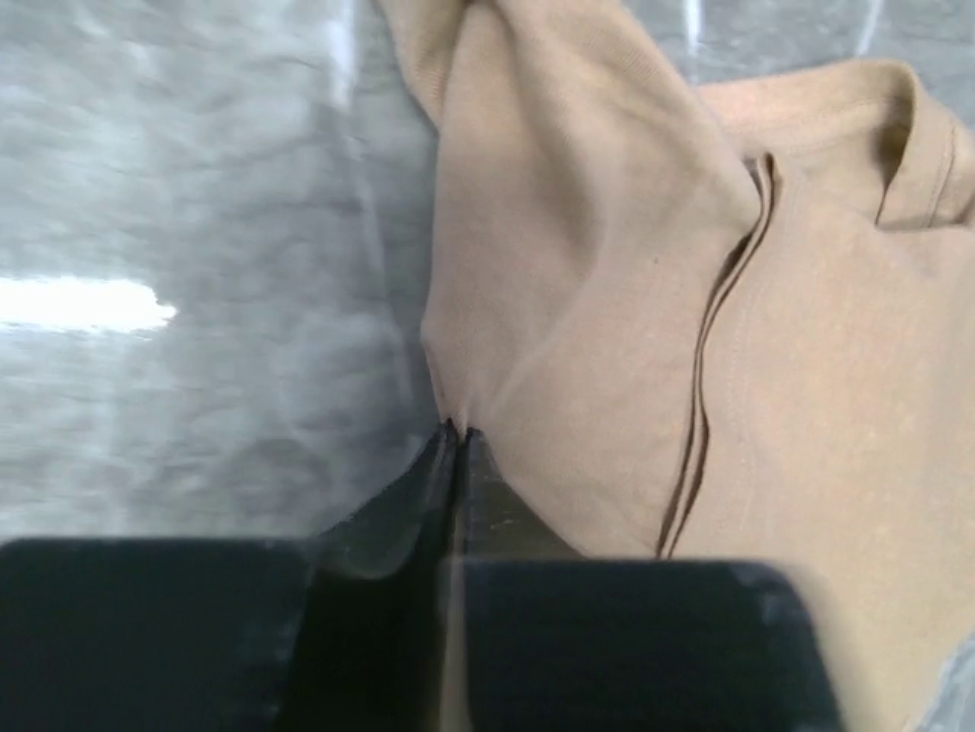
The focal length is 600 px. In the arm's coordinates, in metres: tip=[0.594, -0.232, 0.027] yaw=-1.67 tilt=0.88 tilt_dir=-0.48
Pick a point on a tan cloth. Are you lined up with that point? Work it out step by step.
Tan cloth: pixel (698, 327)
Going straight down, the gripper lands at: (461, 440)
Gap right in the picture: about 0.069 m
Gap up in the picture: about 0.028 m
Picture right, in the arm's axes = (cos(yaw), sin(yaw)) = (cos(-1.67), sin(-1.67)) = (-0.099, -0.995)
Picture up, in the arm's axes = (-sin(yaw), cos(yaw)) = (0.995, -0.099)
Move = gap right * picture right + gap up * picture up = 0.069 * (-0.099, -0.995) + 0.028 * (0.995, -0.099) = (0.021, -0.071) m
Target = tip + move = (0.594, -0.232) + (0.021, -0.071) = (0.615, -0.303) m
Distance to move = sqrt(0.021^2 + (-0.071)^2) = 0.074 m
Lined up (within 0.02 m)? 0.074 >= 0.02, so no
